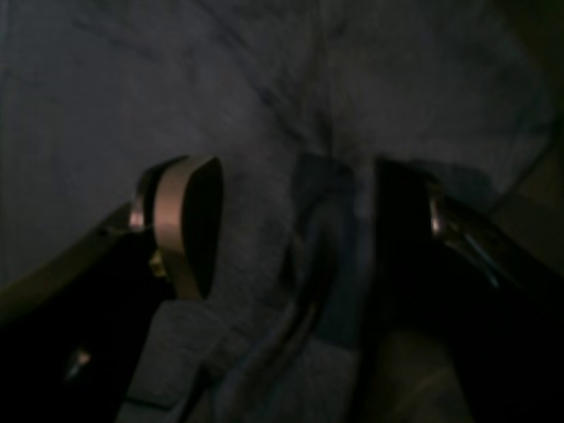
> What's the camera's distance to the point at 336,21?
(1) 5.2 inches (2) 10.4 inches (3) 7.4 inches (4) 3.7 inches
1
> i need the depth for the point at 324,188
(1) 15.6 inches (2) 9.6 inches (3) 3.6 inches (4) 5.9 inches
4
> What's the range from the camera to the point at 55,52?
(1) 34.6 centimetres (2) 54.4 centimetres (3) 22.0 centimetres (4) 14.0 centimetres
3
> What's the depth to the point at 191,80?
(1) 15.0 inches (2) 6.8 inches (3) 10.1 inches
2
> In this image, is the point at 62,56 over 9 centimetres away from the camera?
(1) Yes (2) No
1
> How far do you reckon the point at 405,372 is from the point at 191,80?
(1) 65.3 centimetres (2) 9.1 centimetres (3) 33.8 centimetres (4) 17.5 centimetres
4
